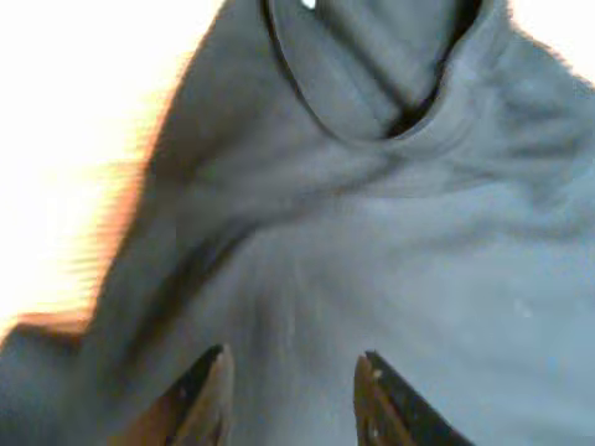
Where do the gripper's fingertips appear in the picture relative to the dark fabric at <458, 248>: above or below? below
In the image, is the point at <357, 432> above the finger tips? no
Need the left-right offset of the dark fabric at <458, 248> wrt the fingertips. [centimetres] right 7.3 cm
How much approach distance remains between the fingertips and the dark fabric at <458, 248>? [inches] 3.4 in
